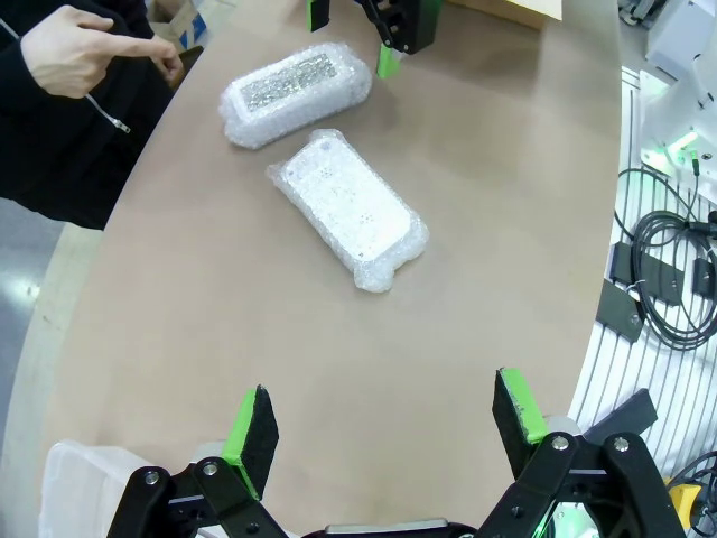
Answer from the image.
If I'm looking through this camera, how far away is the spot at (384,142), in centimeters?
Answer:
45.3 cm
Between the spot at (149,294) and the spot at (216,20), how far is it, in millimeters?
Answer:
1898 mm
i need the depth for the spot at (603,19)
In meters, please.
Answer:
0.485 m
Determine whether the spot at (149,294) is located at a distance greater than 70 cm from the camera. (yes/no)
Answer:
no
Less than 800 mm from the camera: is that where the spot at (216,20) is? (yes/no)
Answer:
no
